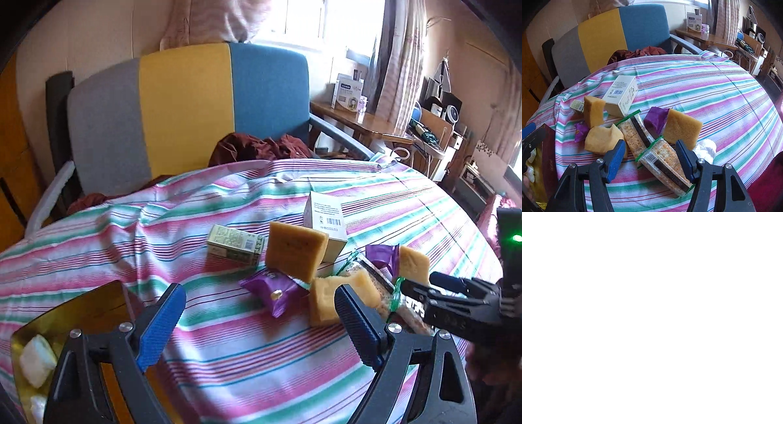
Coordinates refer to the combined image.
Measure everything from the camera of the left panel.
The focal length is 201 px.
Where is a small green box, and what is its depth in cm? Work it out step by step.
Pixel: (234, 243)
Endpoints: (206, 238), (261, 252)
Size in pixels = √((261 − 206)² + (252 − 238)²) = 57 px
Actual size ≈ 7.1 cm
Depth = focal length × actual size / size in pixels = 201 × 7.1 / 57 = 25.0 cm
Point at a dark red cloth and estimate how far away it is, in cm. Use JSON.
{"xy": [258, 149], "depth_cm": 54.5}
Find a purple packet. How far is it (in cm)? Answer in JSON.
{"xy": [274, 288], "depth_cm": 21.3}
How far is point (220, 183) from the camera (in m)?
0.365
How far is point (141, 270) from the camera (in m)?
0.233
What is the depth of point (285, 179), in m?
0.386
